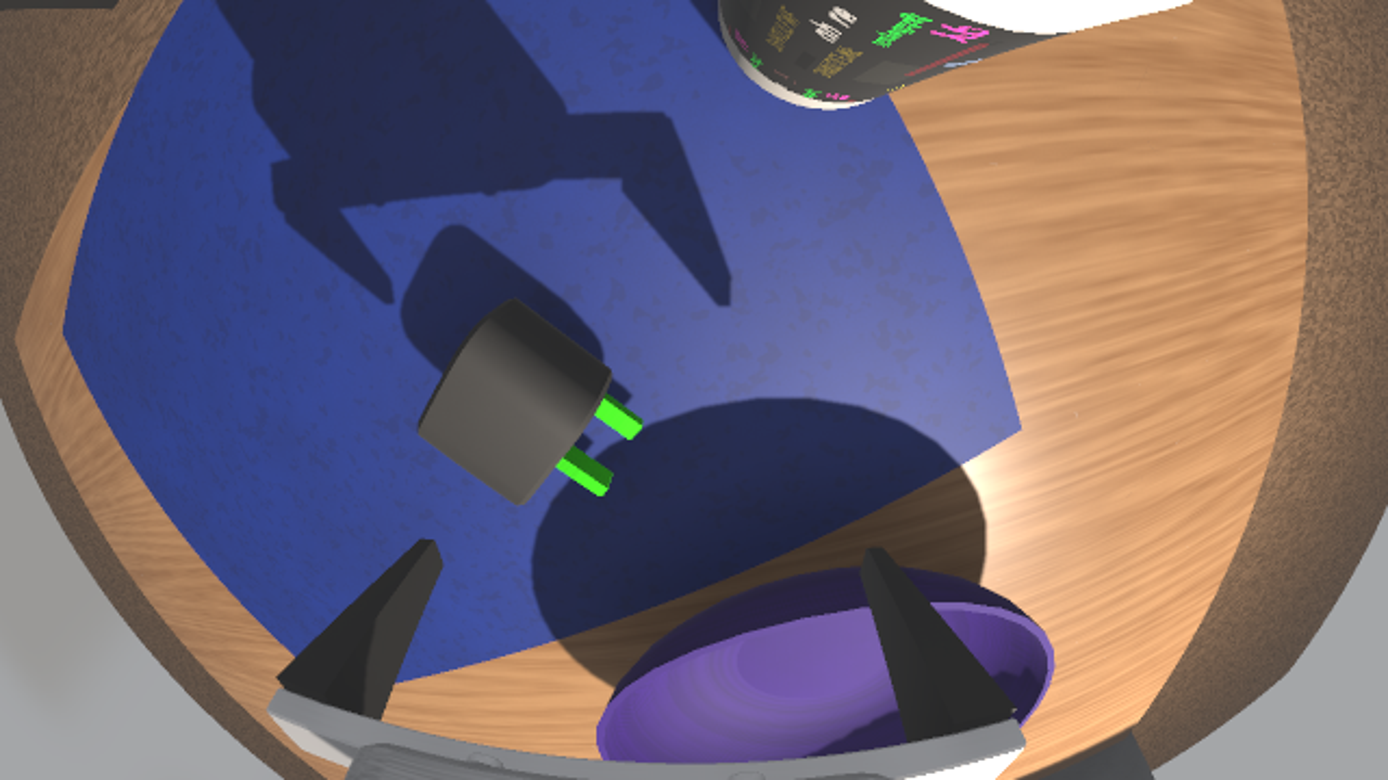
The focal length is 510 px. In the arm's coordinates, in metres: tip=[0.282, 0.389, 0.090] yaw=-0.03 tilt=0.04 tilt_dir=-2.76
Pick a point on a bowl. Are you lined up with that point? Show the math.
Bowl: at (803, 672)
Going straight down, the gripper lands at: (666, 425)
Gap right in the picture ≈ 0.060 m
Gap up in the picture ≈ -0.129 m
Picture right, in the arm's axes = (cos(yaw), sin(yaw)) = (cos(-0.03), sin(-0.03)) = (1.000, -0.030)
Picture up, in the arm's axes = (-sin(yaw), cos(yaw)) = (0.030, 1.000)
Move = gap right × picture right + gap up × picture up = 0.060 × (1.000, -0.030) + (-0.129) × (0.030, 1.000) = (0.056, -0.131) m
New position = tip + move = (0.282, 0.389) + (0.056, -0.131) = (0.338, 0.258) m
Length of the move = √(0.056² + (-0.131)²) = 0.142 m
Lined up (within 0.02 m)? 0.142 ≥ 0.02, so no
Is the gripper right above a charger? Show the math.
Charger: at (521, 406)
Going straight down, the gripper lands at: (666, 425)
Gap right in the picture ≈ -0.033 m
Gap up in the picture ≈ 0.024 m
Picture right, in the arm's axes = (cos(yaw), sin(yaw)) = (cos(-0.03), sin(-0.03)) = (1.000, -0.030)
Picture up, in the arm's axes = (-sin(yaw), cos(yaw)) = (0.030, 1.000)
Move = gap right × picture right + gap up × picture up = -0.033 × (1.000, -0.030) + 0.024 × (0.030, 1.000) = (-0.032, 0.025) m
New position = tip + move = (0.282, 0.389) + (-0.032, 0.025) = (0.250, 0.414) m
Length of the move = √((-0.032)² + 0.025²) = 0.041 m
Lined up (within 0.02 m)? 0.041 ≥ 0.02, so no
